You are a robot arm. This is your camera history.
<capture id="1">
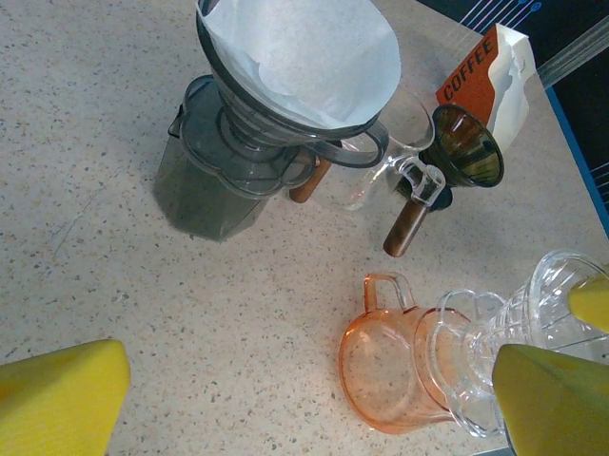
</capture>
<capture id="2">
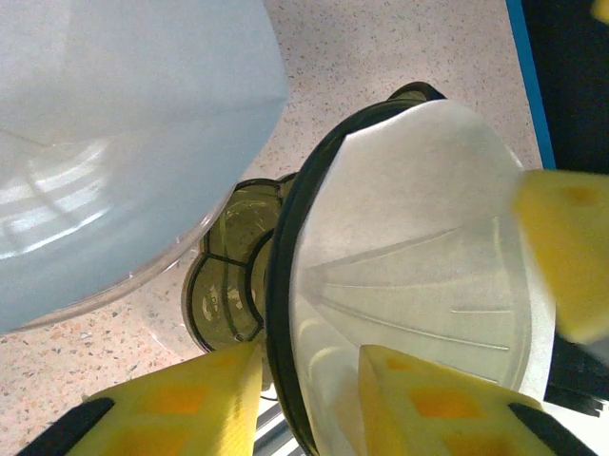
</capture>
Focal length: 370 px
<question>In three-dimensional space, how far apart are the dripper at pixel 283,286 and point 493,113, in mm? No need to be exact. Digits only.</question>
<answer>489</answer>
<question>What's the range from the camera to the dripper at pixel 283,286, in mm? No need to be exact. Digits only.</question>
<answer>73</answer>
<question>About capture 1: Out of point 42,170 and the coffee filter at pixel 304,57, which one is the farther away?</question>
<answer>point 42,170</answer>
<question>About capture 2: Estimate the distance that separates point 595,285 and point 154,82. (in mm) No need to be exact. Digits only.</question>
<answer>114</answer>
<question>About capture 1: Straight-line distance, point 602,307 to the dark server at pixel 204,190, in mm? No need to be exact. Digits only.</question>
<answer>244</answer>
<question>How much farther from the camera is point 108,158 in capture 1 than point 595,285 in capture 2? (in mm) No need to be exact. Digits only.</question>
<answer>223</answer>
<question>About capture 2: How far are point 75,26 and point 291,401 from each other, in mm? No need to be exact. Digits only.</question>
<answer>113</answer>
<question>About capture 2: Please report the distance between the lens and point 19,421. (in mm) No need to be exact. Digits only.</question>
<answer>195</answer>
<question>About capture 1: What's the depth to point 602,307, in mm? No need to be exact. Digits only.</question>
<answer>205</answer>
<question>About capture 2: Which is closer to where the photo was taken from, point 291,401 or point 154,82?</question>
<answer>point 291,401</answer>
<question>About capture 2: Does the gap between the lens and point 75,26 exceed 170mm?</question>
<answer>no</answer>
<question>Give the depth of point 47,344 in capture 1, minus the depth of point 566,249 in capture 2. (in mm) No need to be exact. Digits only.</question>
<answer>154</answer>
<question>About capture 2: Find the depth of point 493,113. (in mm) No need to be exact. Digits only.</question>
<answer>467</answer>
